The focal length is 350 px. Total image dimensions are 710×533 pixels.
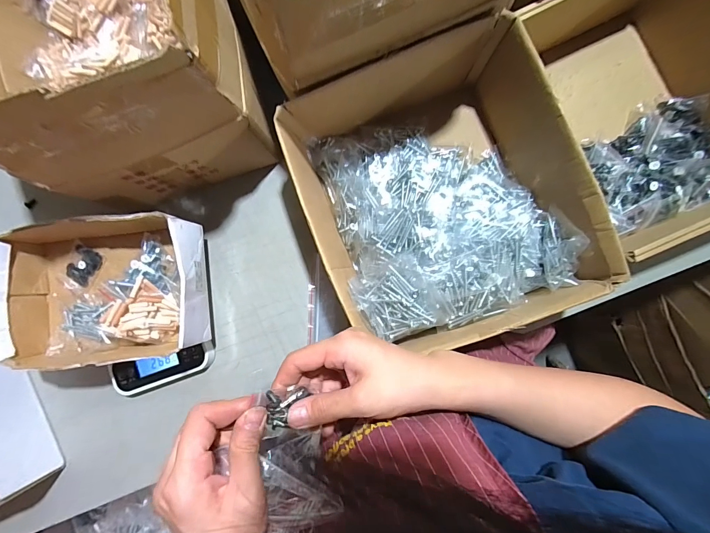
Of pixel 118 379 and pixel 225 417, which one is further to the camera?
pixel 118 379

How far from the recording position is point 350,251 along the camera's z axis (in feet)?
1.488

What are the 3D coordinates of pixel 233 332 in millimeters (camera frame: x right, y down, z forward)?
(-173, 95, 493)

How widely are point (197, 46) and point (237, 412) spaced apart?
0.295m

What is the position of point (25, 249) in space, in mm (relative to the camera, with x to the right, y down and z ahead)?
(-431, -21, 454)

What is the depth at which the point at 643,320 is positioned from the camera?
2.724ft

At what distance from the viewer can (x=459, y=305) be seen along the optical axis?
0.381 meters

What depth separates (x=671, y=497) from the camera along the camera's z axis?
0.211m

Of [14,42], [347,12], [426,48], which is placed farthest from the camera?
[14,42]

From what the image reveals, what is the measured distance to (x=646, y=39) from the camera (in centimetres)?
45.1

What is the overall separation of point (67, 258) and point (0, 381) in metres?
0.194

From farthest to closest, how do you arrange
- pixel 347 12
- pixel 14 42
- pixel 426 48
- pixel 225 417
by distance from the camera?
pixel 14 42, pixel 426 48, pixel 347 12, pixel 225 417

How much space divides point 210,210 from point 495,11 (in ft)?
1.385

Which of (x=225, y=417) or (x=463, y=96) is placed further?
(x=463, y=96)

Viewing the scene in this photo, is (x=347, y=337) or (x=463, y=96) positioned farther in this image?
(x=463, y=96)

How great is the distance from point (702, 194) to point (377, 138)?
15.96 inches

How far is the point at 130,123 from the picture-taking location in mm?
325

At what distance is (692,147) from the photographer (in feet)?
1.409

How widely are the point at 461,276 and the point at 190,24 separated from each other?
33.4cm

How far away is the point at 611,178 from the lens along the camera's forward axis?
0.426 m

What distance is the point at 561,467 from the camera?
0.869 feet

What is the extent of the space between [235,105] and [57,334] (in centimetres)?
38.4

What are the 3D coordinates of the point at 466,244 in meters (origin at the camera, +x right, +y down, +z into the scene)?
(0.127, -0.025, 0.394)
